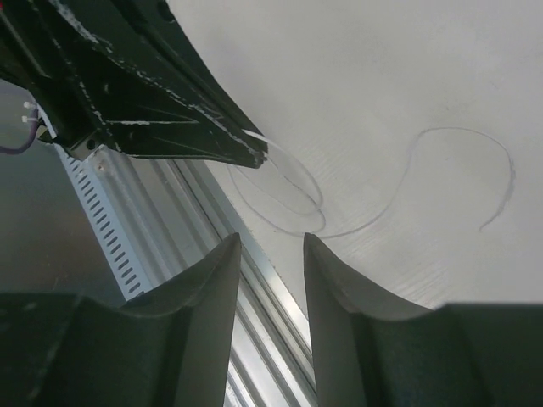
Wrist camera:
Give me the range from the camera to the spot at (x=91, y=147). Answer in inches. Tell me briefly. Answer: Roughly 7.0 inches from the viewpoint.
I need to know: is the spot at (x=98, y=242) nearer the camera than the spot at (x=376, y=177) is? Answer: no
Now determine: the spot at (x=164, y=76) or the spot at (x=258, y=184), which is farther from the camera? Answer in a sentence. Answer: The spot at (x=258, y=184) is more distant.
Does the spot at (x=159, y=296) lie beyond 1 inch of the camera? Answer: yes
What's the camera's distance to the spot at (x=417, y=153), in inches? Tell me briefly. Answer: 12.2 inches from the camera.
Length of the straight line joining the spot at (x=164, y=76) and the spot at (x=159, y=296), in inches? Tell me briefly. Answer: 4.1 inches or so.
